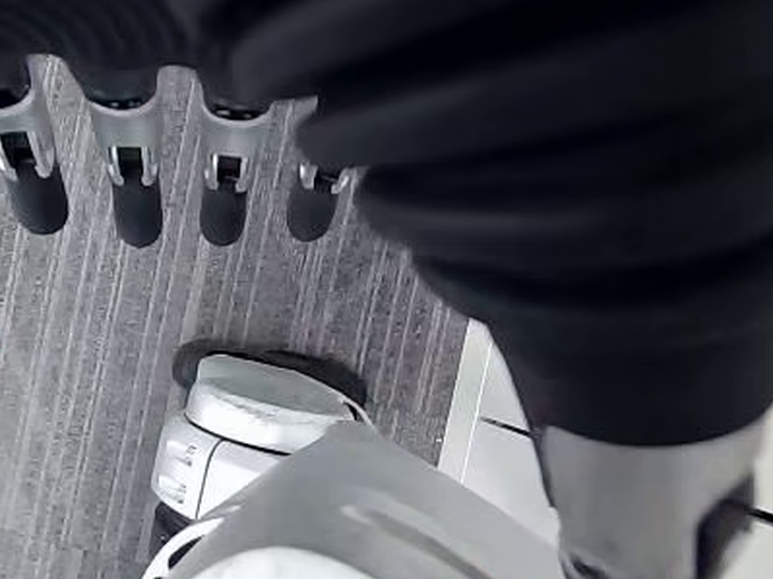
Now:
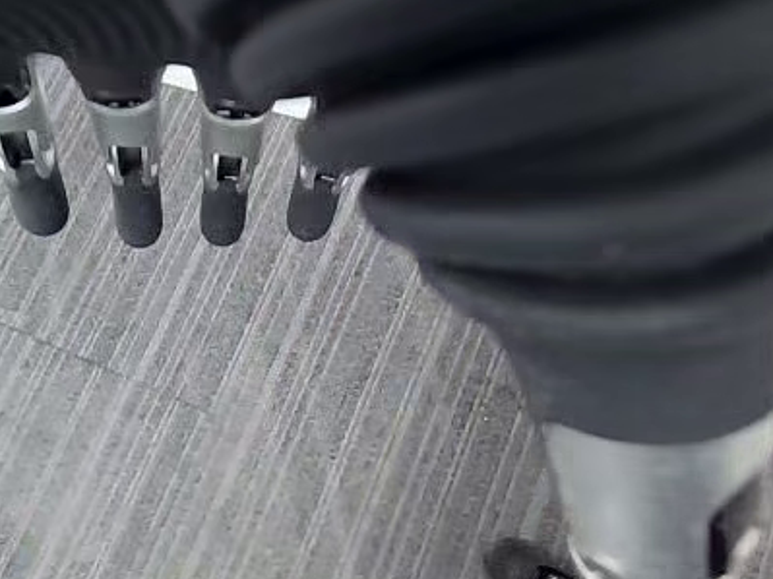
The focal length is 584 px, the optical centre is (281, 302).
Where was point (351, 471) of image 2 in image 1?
[21, 309]
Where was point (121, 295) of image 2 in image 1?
out of view
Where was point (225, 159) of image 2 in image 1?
on the gripper
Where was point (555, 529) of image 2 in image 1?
[211, 317]
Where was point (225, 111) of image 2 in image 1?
on the gripper
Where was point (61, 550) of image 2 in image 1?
out of view
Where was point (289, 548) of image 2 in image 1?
out of view
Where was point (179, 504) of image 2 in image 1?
out of view
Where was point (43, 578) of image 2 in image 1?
out of view
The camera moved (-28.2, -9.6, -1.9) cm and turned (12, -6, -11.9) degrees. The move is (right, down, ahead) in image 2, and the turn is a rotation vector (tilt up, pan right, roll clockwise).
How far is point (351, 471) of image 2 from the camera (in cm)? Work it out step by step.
In image 1: (21, 309)
Lens distortion: small
Without the rotation = (21, 309) rotated by (-12, 6, 11.9) degrees = (79, 383)
Disparity in x = 79 - 351 = -272 px
Pixels from centre = 79 - 281 = -202 px
Depth = (focal length * move right - pixels from centre * move ahead) / disparity = (584 * (-28.2) - (-202) * (-1.9)) / (-272) = (-16468.8 - 383.8) / (-272) = -16852.6 / (-272) = 62.0 cm
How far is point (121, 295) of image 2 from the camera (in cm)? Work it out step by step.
In image 1: out of view, so can't triangulate
Depth ≈ 72.9 cm
